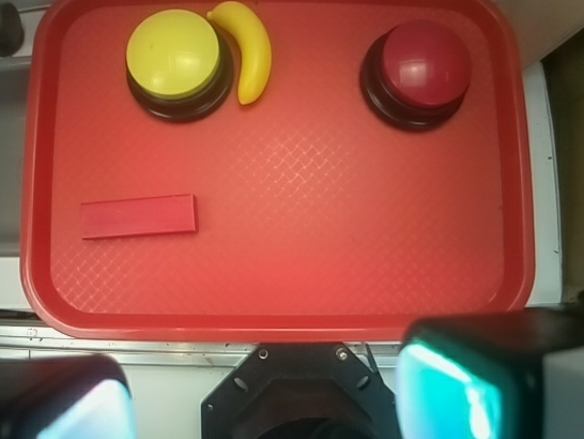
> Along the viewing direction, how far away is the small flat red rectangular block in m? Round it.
0.28
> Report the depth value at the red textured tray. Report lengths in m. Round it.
0.28
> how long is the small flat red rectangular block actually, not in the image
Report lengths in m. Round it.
0.09
